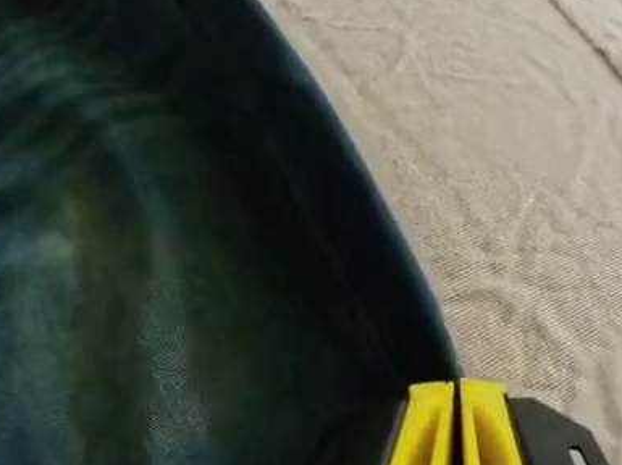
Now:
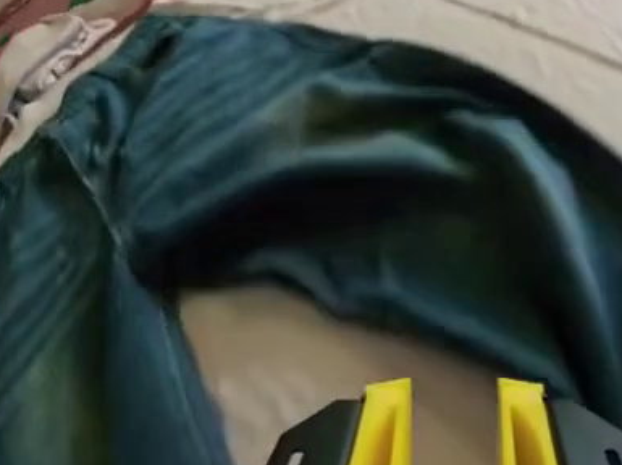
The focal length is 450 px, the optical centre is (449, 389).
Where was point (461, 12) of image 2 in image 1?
[555, 19]
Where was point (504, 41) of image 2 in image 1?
[595, 91]
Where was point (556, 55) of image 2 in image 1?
out of view
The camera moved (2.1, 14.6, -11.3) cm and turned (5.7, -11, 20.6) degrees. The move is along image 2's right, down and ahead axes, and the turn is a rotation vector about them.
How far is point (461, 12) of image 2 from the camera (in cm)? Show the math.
Match in image 1: (555, 19)
Lens distortion: too large to triangulate
Estimated depth ≈ 40.8 cm
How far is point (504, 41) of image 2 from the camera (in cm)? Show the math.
Match in image 1: (595, 91)
Lens distortion: too large to triangulate
Estimated depth ≈ 39.2 cm
